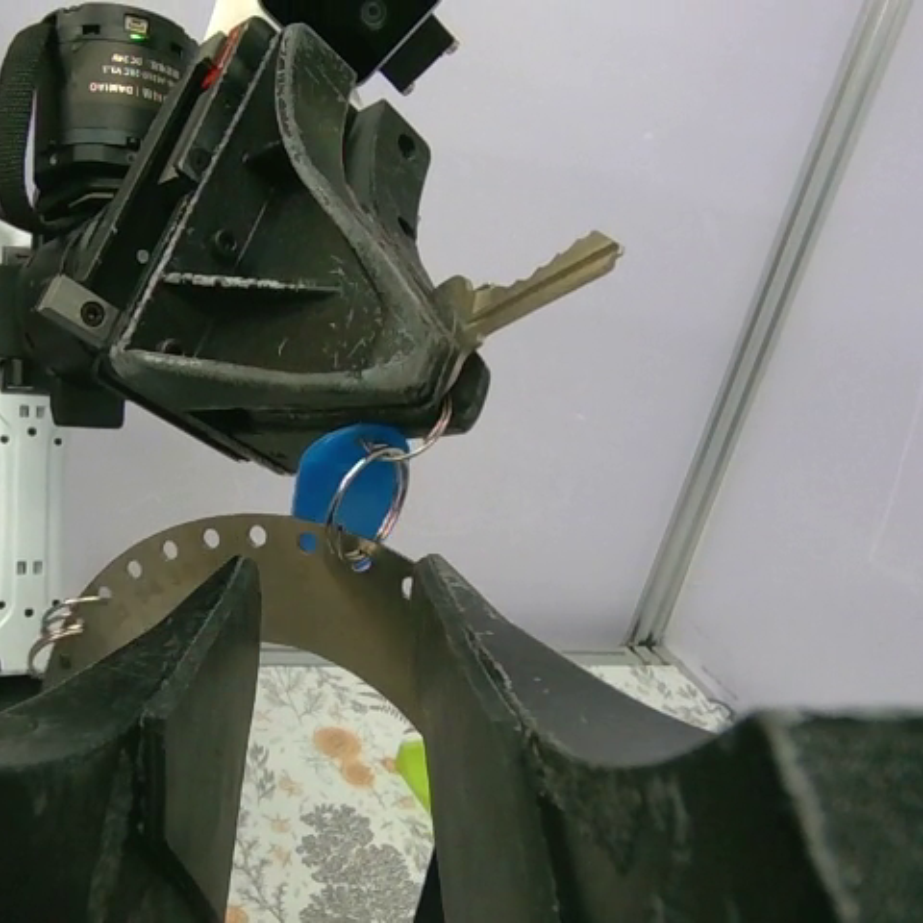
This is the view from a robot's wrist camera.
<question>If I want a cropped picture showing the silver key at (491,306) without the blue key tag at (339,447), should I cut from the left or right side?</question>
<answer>left</answer>
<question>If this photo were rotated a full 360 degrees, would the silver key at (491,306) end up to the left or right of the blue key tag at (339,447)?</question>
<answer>right</answer>
